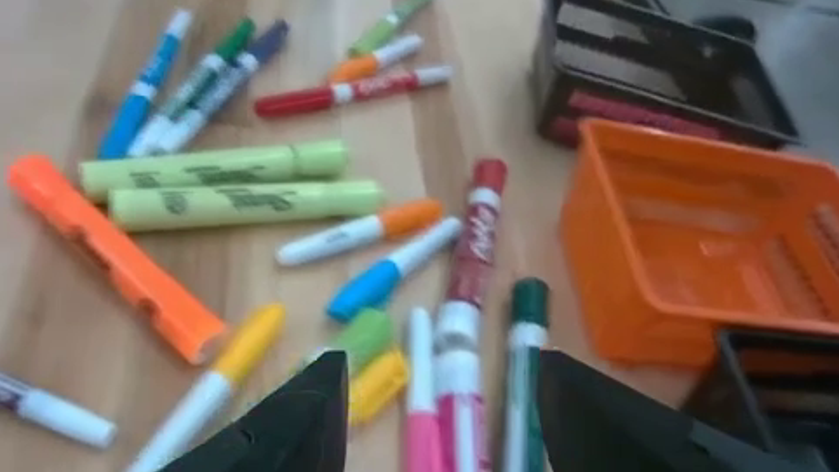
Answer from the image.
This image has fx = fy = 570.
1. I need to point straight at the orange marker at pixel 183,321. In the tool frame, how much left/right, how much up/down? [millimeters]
left 86 millimeters, down 34 millimeters
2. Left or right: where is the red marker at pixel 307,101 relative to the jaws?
left
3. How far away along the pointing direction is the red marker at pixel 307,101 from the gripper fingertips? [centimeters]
22.8 centimeters
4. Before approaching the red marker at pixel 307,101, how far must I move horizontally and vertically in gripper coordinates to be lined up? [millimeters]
left 56 millimeters, up 34 millimeters
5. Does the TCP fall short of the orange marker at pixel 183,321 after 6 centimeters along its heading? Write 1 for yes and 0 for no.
1
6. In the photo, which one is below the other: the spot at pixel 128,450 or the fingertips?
the spot at pixel 128,450
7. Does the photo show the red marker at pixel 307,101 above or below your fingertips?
above
